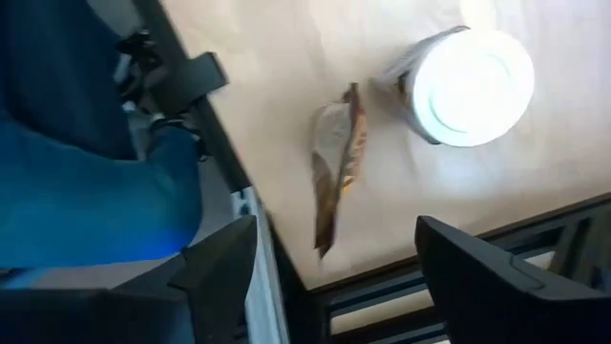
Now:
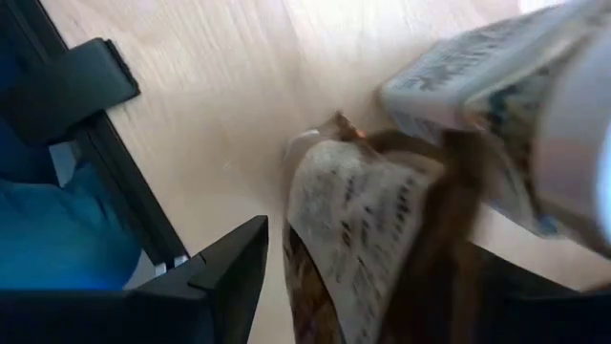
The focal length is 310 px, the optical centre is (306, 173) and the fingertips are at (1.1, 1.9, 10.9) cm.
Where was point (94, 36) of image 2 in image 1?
[204, 50]
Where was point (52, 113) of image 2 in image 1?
[179, 95]
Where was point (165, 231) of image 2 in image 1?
[237, 171]
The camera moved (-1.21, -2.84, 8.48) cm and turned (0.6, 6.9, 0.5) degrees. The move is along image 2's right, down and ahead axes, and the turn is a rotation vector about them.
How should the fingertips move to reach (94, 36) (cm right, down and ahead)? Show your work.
Same point in image 1: (204, 50)
Lens distortion: small
Without the rotation = (204, 50) rotated by (-0.6, -6.9, -0.5) degrees = (160, 49)
Disparity in x = 160 - 94 = 66 px
Pixels from centre = 160 - 306 = -146 px
Depth = (focal length · move right - pixels from centre · move ahead) / disparity = (310 · (-1.21) - (-146) · 8.48) / 66 = (-375.1 - (-1238.08)) / 66 = 862.98 / 66 = 13.1 cm
Right of the camera ≈ -9.1 cm
Down from the camera ≈ -5.9 cm
From the fingertips = (right, down, depth) - fingertips = (-9.1, -5.9, 13.1) - (1.1, 1.9, 10.9) = (-10.2, -7.8, 2.2) cm
Between the fingers? no
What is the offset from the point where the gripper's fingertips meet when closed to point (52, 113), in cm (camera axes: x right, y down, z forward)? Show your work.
Same point in image 1: (179, 95)
Lens distortion: small
Without the rotation = (179, 95) rotated by (-0.6, -6.9, -0.5) degrees = (133, 95)
Disparity in x = 133 - 52 = 81 px
Pixels from centre = 133 - 306 = -173 px
Depth = (focal length · move right - pixels from centre · move ahead) / disparity = (310 · (-1.21) - (-173) · 8.48) / 81 = (-375.1 - (-1467.04)) / 81 = 1091.94 / 81 = 13.5 cm
Right of the camera ≈ -11.2 cm
Down from the camera ≈ -2.7 cm
From the fingertips = (right, down, depth) - fingertips = (-11.2, -2.7, 13.5) - (1.1, 1.9, 10.9) = (-12.3, -4.6, 2.6) cm
Between the fingers? no
